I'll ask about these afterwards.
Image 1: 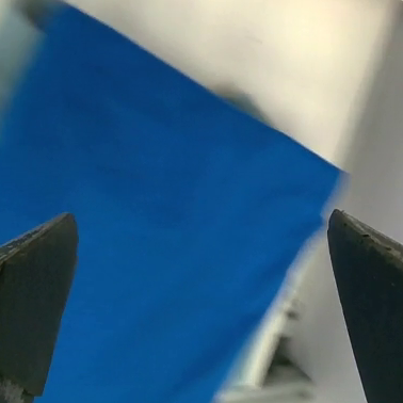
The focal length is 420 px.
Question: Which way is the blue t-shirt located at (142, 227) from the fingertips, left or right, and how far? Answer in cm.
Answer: The left/right displacement of the blue t-shirt located at (142, 227) relative to the tool tip is 4.8cm left.

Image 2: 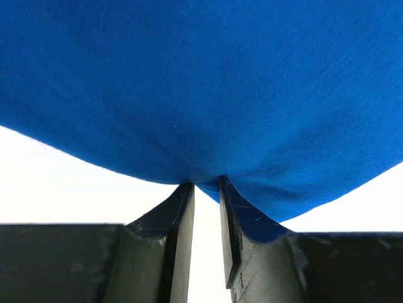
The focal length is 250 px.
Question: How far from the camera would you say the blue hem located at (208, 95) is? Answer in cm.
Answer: The blue hem located at (208, 95) lies at roughly 10.6cm from the camera.

